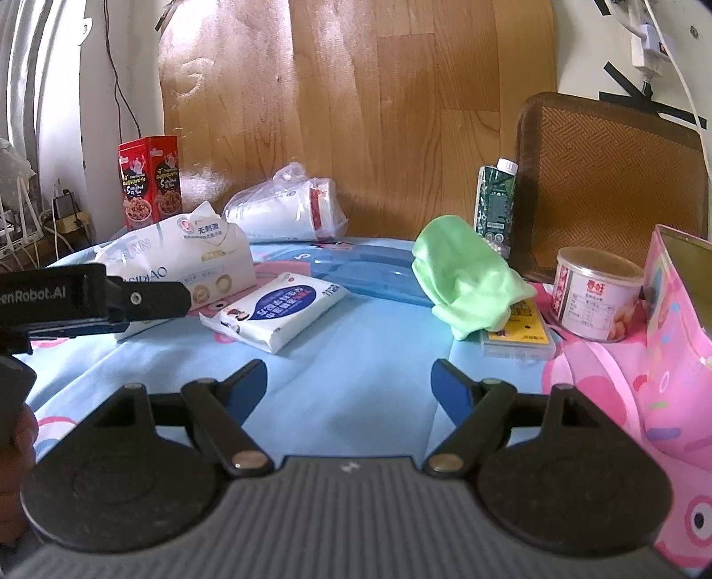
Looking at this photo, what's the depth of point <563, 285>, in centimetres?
22.5 cm.

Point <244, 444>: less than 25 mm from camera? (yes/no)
No.

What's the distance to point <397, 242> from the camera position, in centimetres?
43.8 cm.

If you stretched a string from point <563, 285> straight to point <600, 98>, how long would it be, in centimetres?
34.1 cm.

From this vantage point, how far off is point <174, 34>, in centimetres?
48.5 cm.

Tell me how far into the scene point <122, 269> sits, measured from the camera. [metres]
0.224 m.

